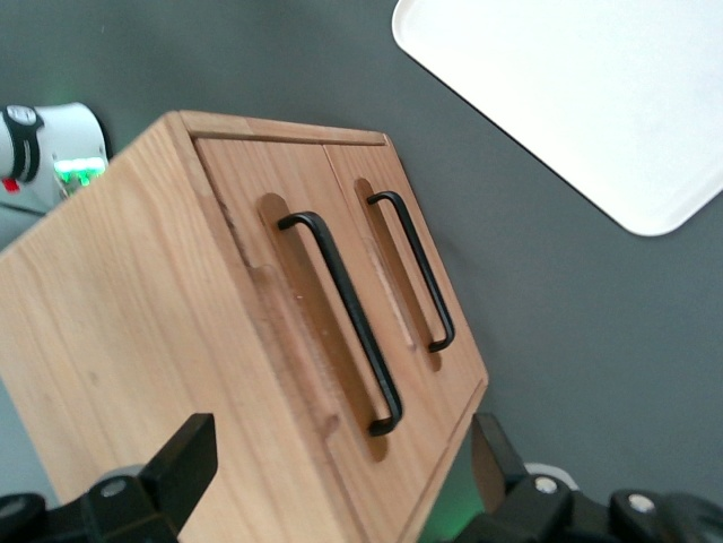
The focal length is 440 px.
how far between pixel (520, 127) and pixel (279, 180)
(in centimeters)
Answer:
From pixel (520, 127) to pixel (279, 180) it is 28.4 centimeters.
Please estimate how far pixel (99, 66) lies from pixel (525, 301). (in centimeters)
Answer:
Taking depth into account, pixel (99, 66) and pixel (525, 301) are 80.6 centimeters apart.
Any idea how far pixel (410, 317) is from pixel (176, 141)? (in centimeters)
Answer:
The vector from pixel (410, 317) to pixel (176, 141) has a length of 26.6 centimeters.
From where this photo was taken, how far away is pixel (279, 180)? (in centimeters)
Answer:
The distance from the camera to pixel (279, 180) is 33.0 centimeters.
